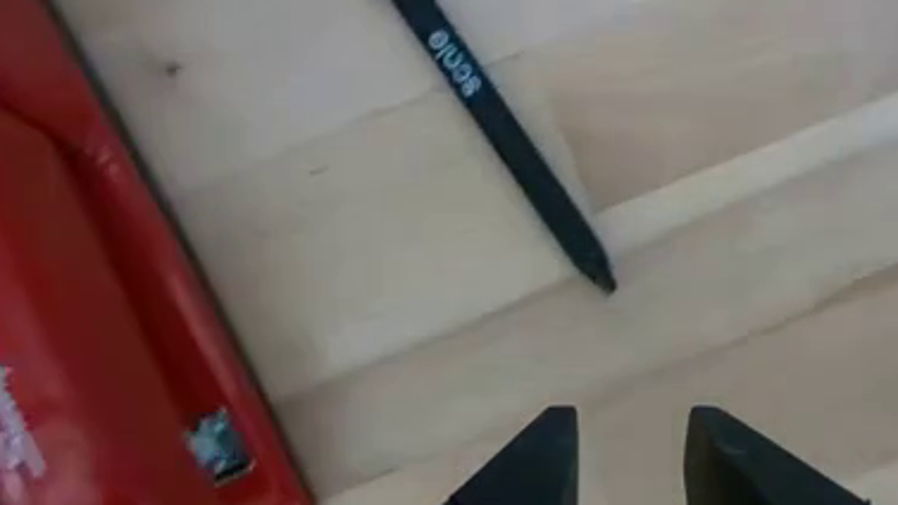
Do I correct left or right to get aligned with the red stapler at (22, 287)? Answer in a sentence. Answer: To grasp the red stapler at (22, 287), the jaws have to slide left.
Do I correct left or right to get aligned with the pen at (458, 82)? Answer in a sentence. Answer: To grasp the pen at (458, 82), the jaws have to slide left.
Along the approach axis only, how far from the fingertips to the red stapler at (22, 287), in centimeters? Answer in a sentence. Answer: Moving straight along its axis, the tool tip reaches the level of the red stapler at (22, 287) after 5.7 centimeters.
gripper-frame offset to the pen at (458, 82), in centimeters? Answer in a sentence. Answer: Measured from the fingertips in the gripper's own frame, the pen at (458, 82) lies 3.8 centimeters to the left, 4.3 centimeters up and 11.5 centimeters forward.
